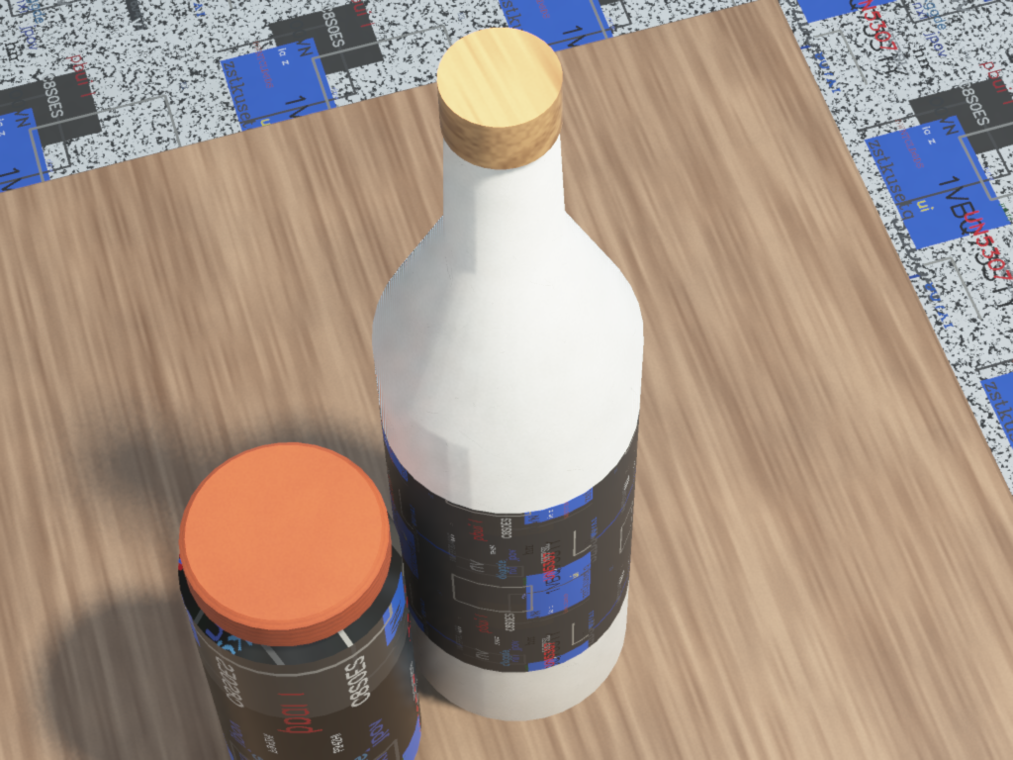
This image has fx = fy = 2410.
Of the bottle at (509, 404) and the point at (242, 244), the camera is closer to the bottle at (509, 404).
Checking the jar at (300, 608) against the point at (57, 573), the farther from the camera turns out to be the point at (57, 573).
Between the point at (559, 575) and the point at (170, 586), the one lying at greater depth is the point at (170, 586).
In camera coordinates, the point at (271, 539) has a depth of 26.9in.
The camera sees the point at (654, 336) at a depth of 35.1in.
